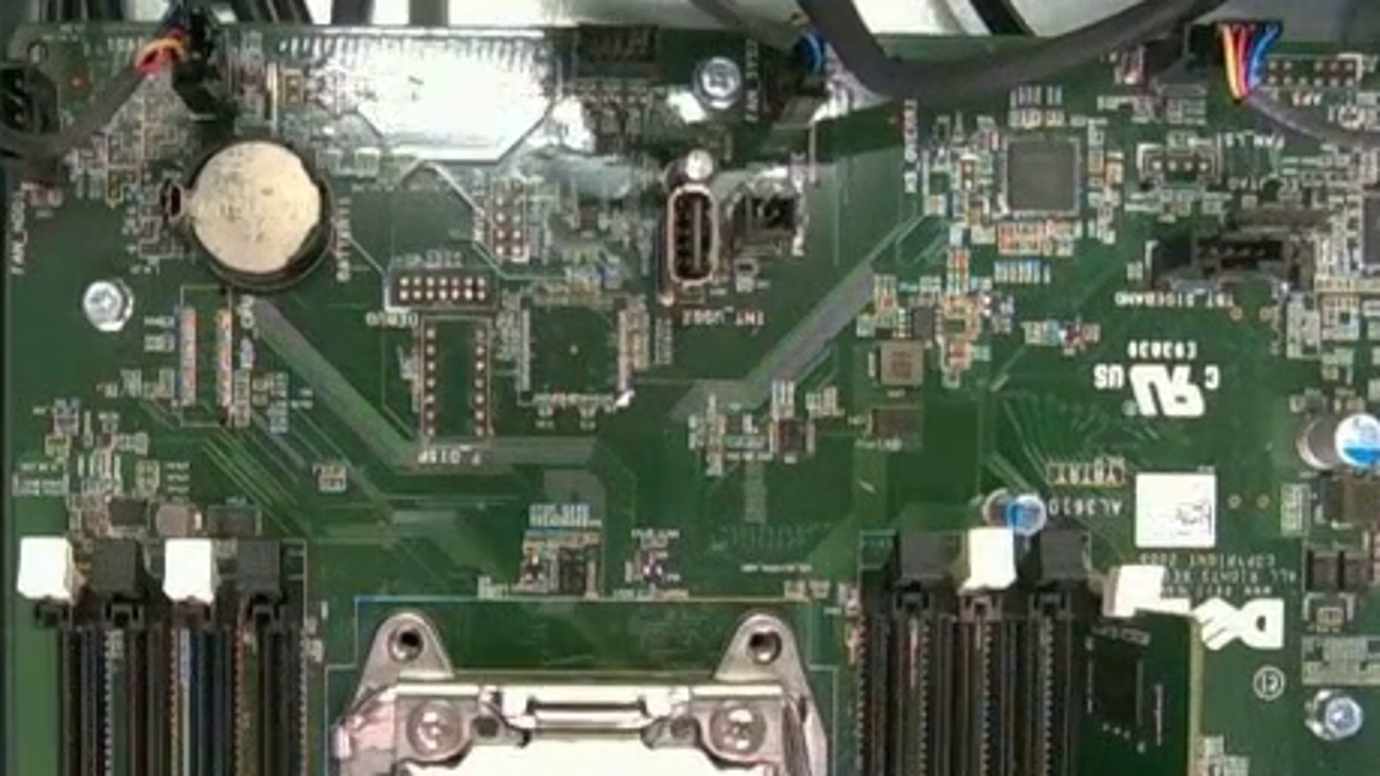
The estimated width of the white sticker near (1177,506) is 1.4 cm.
